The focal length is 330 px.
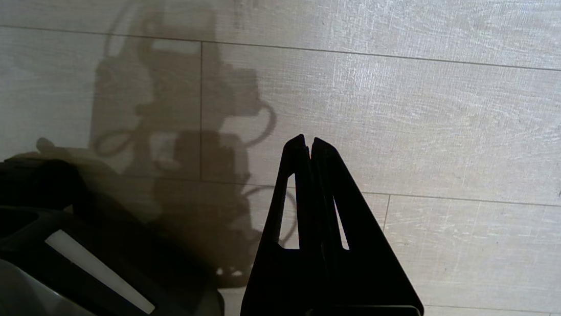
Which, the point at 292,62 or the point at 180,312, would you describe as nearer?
the point at 180,312

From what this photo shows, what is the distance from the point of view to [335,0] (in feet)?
1.355

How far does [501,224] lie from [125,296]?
523 millimetres

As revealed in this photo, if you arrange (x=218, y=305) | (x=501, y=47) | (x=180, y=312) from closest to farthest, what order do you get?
(x=180, y=312), (x=501, y=47), (x=218, y=305)

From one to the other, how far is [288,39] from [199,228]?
1.008 feet

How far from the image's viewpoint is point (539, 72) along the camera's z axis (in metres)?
0.433

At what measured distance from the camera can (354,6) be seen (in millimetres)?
414

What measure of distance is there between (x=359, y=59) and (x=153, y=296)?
1.207 ft

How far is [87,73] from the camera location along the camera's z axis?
1.459ft

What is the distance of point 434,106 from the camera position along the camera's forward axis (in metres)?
0.448

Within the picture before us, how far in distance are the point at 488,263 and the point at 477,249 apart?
1.41 inches

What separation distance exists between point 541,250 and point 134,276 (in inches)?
23.41

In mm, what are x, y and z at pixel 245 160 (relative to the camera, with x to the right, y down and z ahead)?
(-50, 3, 477)

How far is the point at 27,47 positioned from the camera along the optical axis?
435 mm

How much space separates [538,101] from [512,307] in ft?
1.149

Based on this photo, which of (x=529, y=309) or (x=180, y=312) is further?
(x=529, y=309)

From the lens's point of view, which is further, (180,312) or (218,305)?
(218,305)

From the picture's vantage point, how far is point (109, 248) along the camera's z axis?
1.059 ft

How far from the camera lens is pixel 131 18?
424 mm

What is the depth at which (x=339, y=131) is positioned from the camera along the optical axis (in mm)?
462

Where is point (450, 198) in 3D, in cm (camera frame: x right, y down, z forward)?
(25.3, 6.0, 48.7)

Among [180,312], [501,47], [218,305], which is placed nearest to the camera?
[180,312]

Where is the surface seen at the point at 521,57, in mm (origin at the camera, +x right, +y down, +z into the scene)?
(318, -133, 428)
